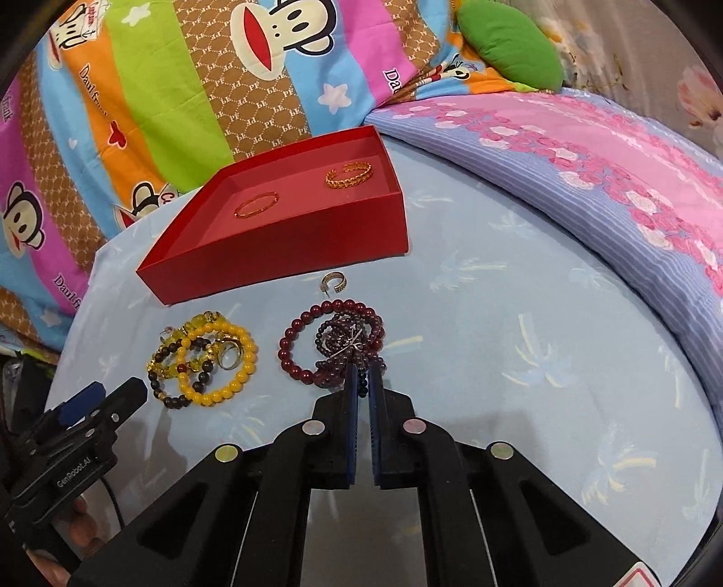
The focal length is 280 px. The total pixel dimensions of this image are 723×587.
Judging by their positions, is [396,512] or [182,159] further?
[182,159]

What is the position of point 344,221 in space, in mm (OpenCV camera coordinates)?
(-12, -54, 178)

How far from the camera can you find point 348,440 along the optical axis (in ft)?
0.245

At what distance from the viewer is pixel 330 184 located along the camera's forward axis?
12.14 inches

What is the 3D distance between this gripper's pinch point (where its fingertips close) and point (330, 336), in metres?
0.046

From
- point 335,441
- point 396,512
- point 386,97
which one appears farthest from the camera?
point 386,97

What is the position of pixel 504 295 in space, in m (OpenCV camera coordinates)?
(0.089, -0.005, 0.161)

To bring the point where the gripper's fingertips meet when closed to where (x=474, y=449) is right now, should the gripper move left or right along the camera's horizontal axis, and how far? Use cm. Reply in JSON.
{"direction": "right", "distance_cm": 3.2}

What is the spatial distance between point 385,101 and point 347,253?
1.387 ft

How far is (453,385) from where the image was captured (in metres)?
0.132

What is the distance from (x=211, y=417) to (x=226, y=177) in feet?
1.182

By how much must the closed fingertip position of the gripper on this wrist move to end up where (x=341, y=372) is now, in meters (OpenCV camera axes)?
(-0.013, 0.000, 0.016)

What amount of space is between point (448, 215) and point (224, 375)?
218 mm

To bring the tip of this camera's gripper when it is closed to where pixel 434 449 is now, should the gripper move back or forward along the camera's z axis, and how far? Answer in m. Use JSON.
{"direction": "back", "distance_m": 0.063}

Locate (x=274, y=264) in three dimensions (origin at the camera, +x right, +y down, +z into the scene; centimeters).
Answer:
(-6.7, -3.0, 20.2)

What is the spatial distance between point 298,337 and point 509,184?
227 millimetres

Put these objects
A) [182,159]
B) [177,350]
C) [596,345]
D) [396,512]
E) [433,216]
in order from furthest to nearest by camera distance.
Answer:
1. [182,159]
2. [433,216]
3. [177,350]
4. [596,345]
5. [396,512]

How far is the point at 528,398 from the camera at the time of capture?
0.116m

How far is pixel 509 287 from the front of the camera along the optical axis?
16.4cm

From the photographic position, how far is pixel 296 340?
0.173 m

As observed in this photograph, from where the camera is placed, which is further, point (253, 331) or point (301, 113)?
point (301, 113)

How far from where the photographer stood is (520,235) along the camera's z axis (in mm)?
195

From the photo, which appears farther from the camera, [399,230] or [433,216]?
[433,216]

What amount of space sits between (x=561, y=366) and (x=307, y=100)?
1.621 feet

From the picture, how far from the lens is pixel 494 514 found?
5.0cm

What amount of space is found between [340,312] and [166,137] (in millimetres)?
468

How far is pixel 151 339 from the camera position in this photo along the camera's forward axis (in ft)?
0.676
